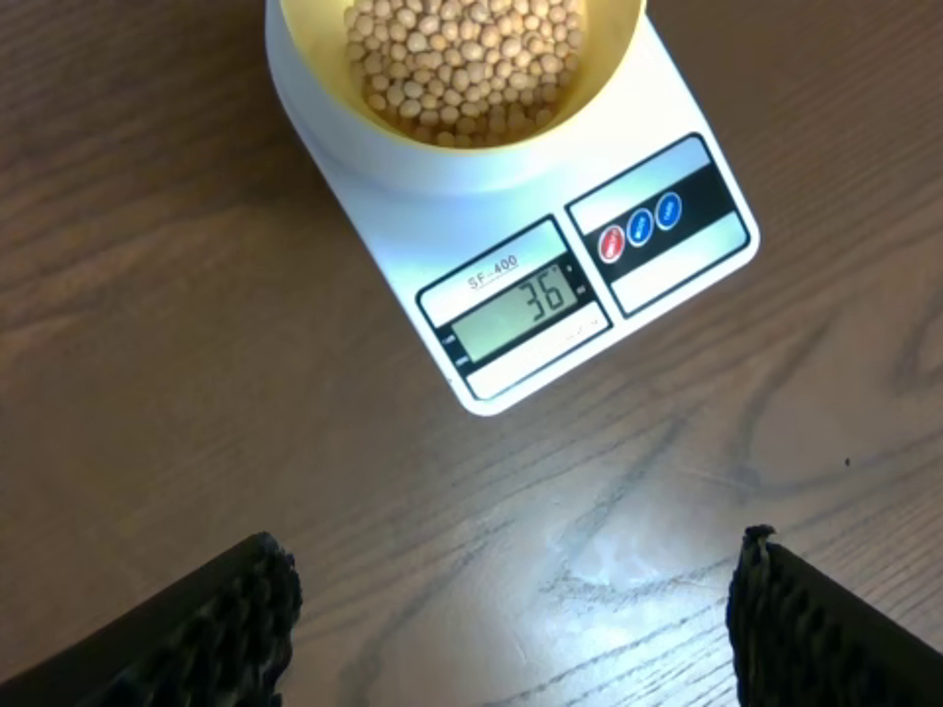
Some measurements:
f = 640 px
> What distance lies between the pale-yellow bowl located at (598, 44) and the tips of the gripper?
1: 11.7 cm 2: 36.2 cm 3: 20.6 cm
3: 20.6 cm
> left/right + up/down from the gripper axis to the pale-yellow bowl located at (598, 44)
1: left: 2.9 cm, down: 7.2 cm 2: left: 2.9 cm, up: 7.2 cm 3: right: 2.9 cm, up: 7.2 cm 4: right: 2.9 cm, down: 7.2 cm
3: right: 2.9 cm, up: 7.2 cm
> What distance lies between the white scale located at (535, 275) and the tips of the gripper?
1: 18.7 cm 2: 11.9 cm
1: 18.7 cm
